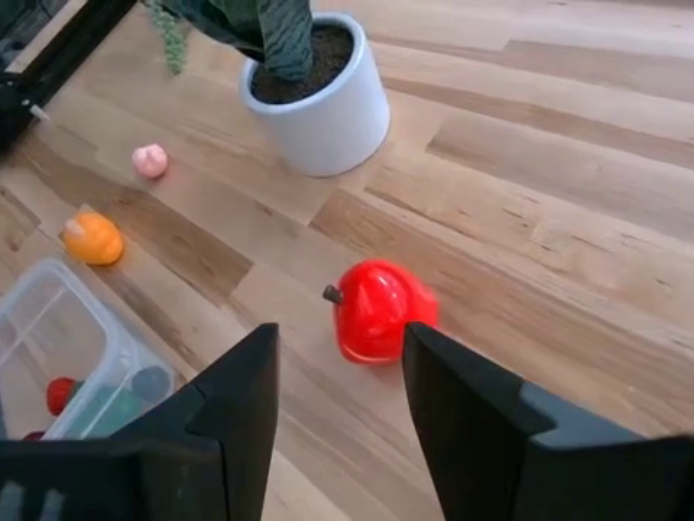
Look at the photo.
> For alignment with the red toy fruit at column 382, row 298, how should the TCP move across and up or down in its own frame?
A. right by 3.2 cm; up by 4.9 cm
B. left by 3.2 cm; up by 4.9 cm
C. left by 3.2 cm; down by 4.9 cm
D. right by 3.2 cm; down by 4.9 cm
D
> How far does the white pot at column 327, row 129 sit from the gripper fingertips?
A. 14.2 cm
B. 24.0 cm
B
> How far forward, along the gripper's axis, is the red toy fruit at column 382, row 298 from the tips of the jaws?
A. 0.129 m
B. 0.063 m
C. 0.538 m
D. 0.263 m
A
